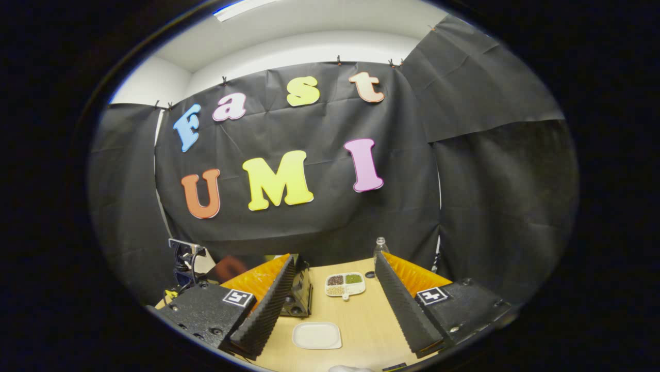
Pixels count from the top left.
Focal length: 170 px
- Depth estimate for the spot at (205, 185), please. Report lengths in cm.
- 74.6 centimeters
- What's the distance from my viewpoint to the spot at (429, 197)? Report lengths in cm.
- 85.4 centimeters
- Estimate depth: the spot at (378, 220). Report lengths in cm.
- 85.8 centimeters
